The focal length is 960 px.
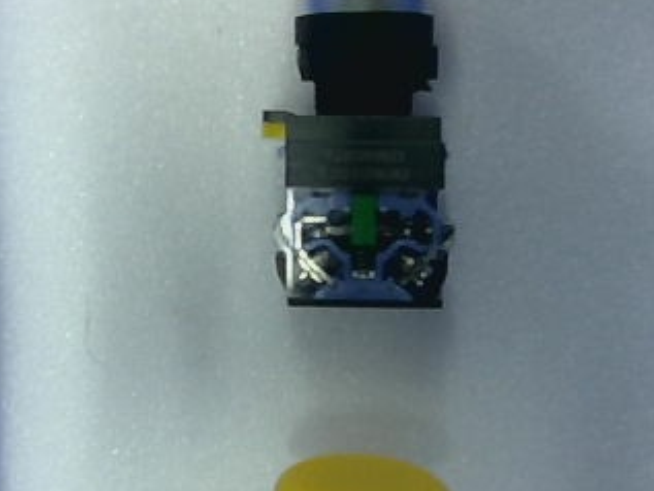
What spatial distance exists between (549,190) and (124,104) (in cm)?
10.0

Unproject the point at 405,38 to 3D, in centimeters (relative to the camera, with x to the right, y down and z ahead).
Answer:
(1.6, -4.1, 19.1)

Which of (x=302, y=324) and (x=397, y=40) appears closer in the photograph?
(x=397, y=40)

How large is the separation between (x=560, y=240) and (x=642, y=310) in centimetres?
2.5

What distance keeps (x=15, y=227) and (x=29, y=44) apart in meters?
0.043

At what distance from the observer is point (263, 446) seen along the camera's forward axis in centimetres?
22.7

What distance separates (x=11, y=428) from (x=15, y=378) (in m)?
0.012

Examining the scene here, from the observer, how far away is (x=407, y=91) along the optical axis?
0.195m

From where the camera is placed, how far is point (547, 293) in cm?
22.3

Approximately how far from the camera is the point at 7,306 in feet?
0.738

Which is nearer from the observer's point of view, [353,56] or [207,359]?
[353,56]

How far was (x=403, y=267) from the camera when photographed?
0.643 feet

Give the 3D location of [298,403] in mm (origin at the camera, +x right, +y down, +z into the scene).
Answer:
(-7, 37, 227)

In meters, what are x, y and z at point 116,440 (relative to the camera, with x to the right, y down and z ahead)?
(-0.050, 0.047, 0.227)

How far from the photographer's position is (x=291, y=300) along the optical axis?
0.197m

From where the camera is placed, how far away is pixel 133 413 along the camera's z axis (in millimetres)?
227

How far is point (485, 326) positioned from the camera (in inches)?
8.84

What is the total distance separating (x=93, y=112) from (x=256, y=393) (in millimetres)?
76

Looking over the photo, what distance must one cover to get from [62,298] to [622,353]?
0.131m

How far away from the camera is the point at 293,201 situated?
194 millimetres

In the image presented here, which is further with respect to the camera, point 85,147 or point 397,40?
point 85,147
